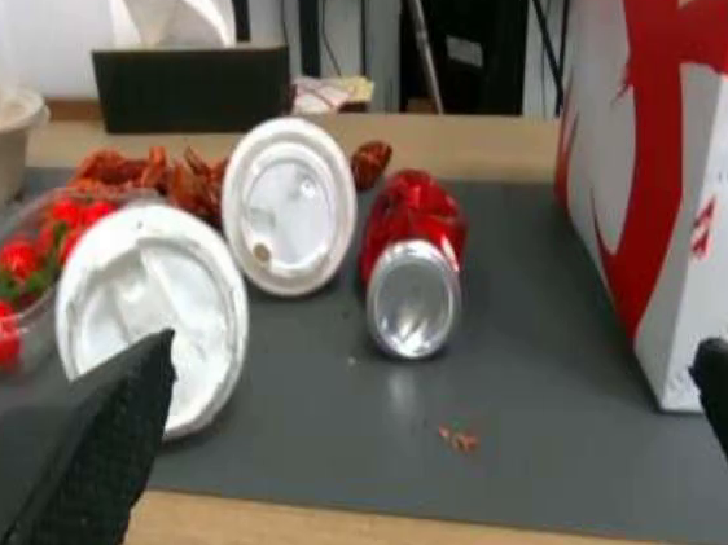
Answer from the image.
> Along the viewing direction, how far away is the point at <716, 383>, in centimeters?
11.3 cm.
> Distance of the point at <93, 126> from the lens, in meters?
0.871 m.
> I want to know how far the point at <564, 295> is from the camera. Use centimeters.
43.1 cm.
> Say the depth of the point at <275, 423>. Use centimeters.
33.3 cm.
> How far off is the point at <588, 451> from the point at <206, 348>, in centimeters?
19.2 cm.
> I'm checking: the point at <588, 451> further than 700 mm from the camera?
Nope.
